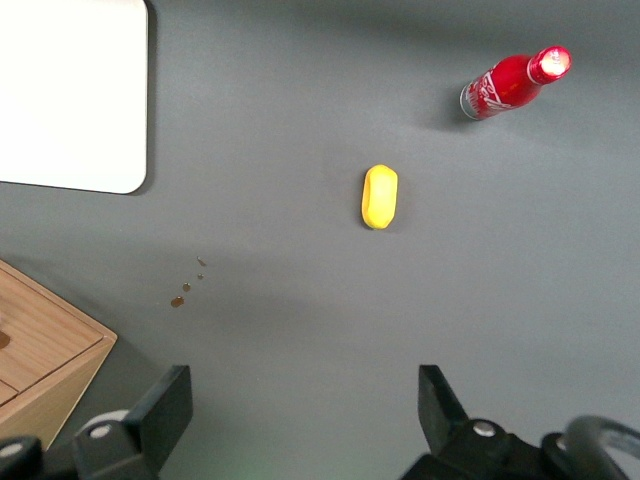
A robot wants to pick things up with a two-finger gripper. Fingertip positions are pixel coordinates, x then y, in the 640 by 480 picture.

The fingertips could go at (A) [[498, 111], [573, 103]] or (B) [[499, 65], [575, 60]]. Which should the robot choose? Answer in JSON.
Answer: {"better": "B", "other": "misses"}

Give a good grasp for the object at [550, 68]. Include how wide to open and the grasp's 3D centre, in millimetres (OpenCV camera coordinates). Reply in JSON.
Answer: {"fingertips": [[515, 46], [543, 103]], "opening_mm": 59, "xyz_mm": [190, -153, 353]}

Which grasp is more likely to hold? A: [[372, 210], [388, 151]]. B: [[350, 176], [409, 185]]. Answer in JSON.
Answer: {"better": "B", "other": "finger_hits_object"}

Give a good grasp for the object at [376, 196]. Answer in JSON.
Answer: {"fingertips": [[354, 196], [401, 197]]}

